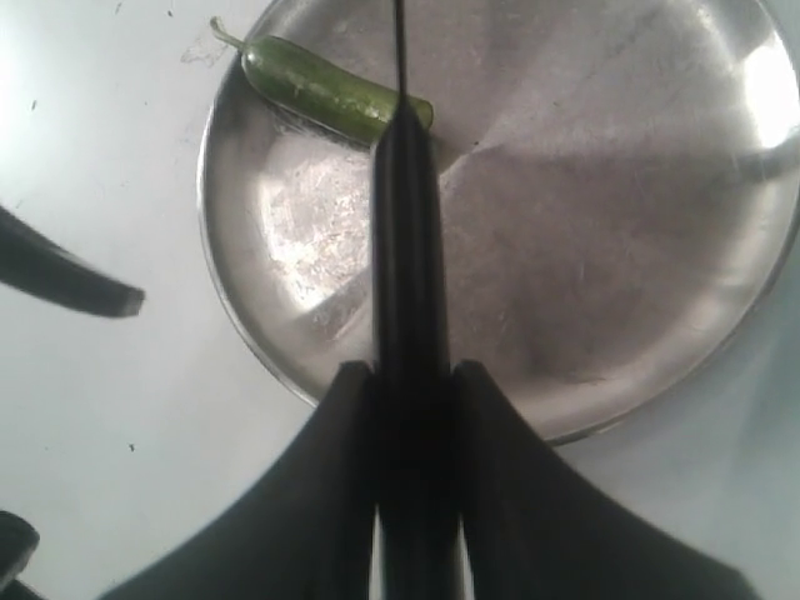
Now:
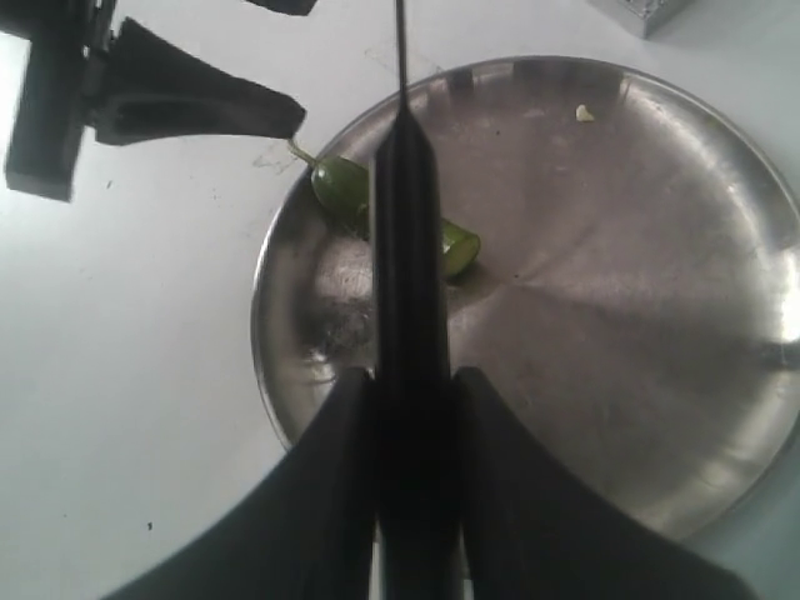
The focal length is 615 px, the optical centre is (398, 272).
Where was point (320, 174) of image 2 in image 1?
[250, 57]
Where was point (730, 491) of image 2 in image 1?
[716, 333]
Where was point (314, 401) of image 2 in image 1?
[280, 302]
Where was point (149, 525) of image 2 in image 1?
[130, 447]
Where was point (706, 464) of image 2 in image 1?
[690, 308]
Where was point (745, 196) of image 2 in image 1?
[716, 16]
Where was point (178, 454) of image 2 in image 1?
[149, 375]
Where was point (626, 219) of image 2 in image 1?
[590, 62]
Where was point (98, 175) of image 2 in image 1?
[20, 99]
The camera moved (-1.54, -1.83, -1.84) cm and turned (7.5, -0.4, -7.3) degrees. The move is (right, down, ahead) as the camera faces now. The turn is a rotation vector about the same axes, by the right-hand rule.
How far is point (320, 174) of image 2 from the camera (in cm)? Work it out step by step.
Match in image 1: (250, 57)
Lens distortion: small
Corrected for the turn = (250, 57) rotated by (-7.5, 0.4, 7.3) degrees = (282, 128)
Parallax in y = 128 - 174 = -46 px
Pixels from centre = 128 - 272 = -144 px
Depth = (focal length * move down - pixels from centre * move ahead) / parallax = (615 * (-1.83) - (-144) * (-1.84)) / (-46) = (-1125.45 - 264.96) / (-46) = -1390.41 / (-46) = 30.2 cm
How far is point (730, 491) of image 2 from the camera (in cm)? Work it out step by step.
Match in image 1: (716, 333)
Lens distortion: small
Corrected for the turn = (716, 333) rotated by (-7.5, 0.4, 7.3) degrees = (714, 458)
Parallax in y = 458 - 491 = -33 px
Pixels from centre = 458 - 272 = 186 px
Depth = (focal length * move down - pixels from centre * move ahead) / parallax = (615 * (-1.83) - 186 * (-1.84)) / (-33) = (-1125.45 - (-342.24)) / (-33) = -783.21 / (-33) = 23.7 cm
